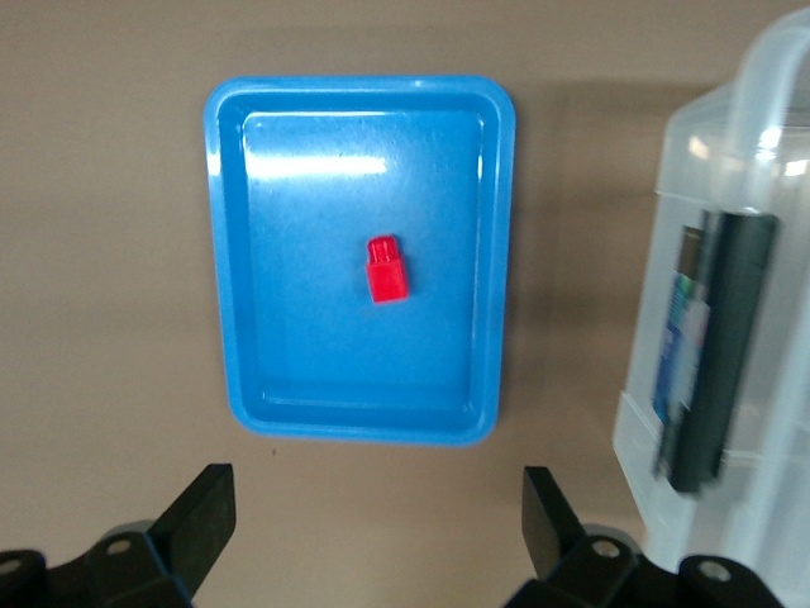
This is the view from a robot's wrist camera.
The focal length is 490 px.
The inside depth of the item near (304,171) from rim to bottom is 1.1 inches.
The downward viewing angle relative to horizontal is 75 degrees.
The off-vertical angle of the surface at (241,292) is 25 degrees.
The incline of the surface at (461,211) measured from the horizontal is 0 degrees.
